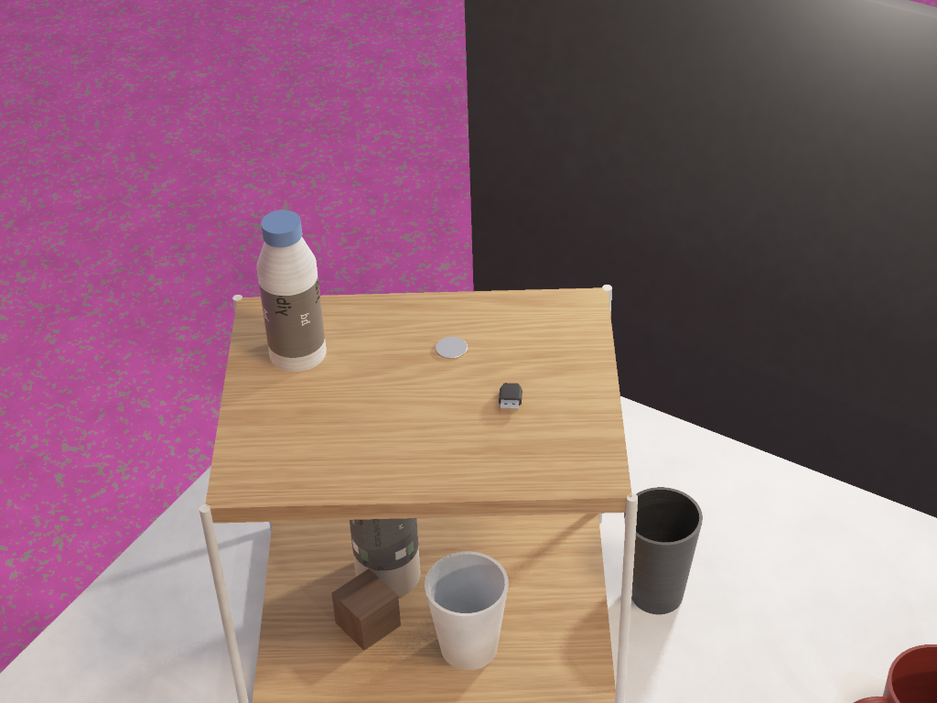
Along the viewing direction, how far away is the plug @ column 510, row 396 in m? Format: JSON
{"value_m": 1.23}
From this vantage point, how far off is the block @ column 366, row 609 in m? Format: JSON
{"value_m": 1.38}
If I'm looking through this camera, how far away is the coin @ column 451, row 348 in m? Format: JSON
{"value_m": 1.28}
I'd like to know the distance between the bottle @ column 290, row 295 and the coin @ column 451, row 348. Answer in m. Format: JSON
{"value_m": 0.15}
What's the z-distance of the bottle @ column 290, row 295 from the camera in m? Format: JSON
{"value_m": 1.22}
